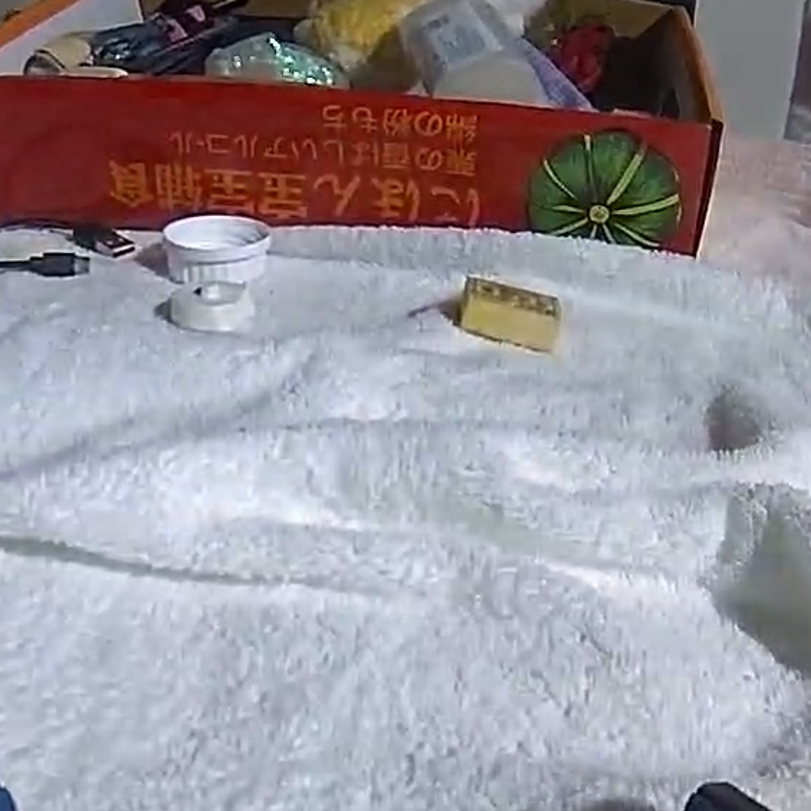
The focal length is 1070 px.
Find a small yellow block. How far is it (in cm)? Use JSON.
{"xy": [512, 314], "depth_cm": 33.0}
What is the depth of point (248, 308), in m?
0.354
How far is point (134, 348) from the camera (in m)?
0.281
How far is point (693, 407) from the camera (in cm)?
29.6
